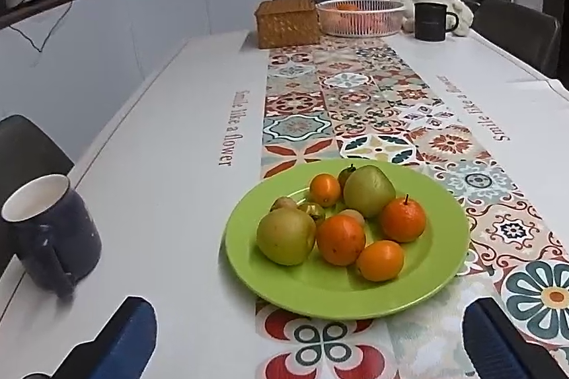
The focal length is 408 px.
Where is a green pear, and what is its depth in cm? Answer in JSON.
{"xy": [369, 190], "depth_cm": 36.6}
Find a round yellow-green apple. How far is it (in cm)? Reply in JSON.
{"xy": [286, 237], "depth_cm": 32.1}
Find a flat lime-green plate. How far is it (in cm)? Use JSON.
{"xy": [420, 293], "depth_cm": 28.9}
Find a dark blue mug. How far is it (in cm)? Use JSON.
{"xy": [53, 233], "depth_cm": 30.9}
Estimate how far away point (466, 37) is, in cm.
101.6
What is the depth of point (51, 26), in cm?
112.5
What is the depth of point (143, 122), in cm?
66.3
